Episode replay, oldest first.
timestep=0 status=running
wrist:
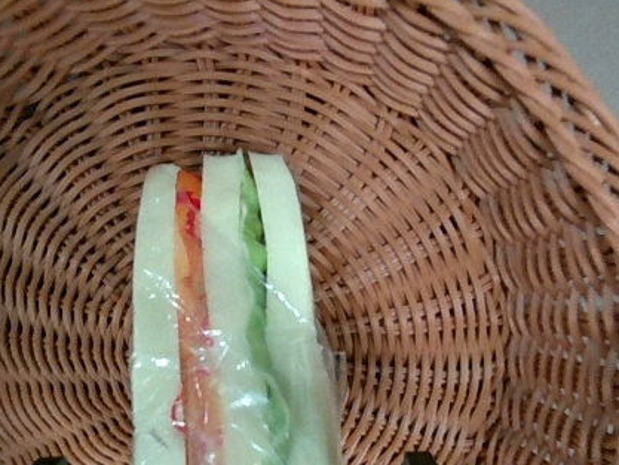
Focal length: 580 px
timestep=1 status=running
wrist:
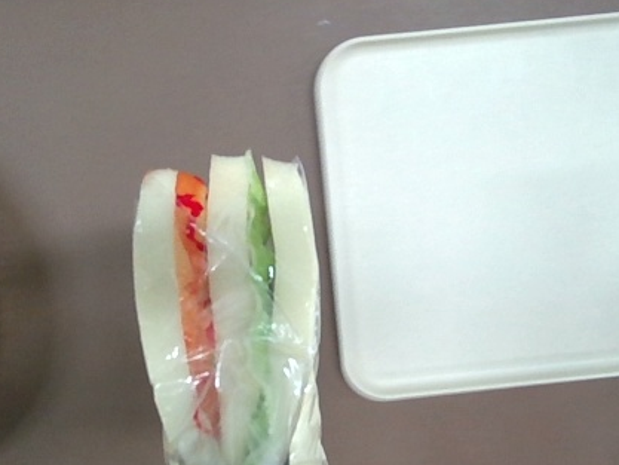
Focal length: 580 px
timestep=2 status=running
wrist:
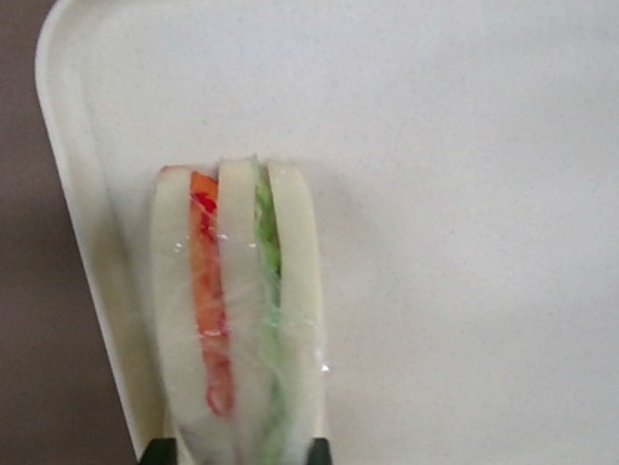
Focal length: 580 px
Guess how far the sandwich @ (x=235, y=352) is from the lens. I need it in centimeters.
14.2
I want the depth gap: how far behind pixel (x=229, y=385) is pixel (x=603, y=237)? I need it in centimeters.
7.4
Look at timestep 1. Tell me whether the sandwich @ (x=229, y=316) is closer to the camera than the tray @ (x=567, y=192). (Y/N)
Y
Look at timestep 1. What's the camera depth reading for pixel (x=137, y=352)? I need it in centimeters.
44.4
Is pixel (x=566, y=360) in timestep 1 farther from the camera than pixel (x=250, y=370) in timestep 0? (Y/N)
Y
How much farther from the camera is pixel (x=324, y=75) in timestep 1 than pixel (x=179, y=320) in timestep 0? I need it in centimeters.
26.0
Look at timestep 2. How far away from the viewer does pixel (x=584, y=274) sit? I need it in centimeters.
21.6
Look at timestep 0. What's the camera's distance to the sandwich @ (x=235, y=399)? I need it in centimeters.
13.8
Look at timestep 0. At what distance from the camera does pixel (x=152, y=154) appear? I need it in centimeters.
21.0
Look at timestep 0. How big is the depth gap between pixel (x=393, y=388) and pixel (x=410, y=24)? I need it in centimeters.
4.5
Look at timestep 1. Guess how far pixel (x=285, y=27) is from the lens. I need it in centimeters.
40.6
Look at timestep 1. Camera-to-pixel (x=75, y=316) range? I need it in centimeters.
43.9
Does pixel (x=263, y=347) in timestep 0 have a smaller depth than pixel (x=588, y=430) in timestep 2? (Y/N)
Y
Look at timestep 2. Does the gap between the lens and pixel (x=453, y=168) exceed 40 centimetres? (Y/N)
N
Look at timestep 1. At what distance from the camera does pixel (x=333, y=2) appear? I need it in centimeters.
40.3
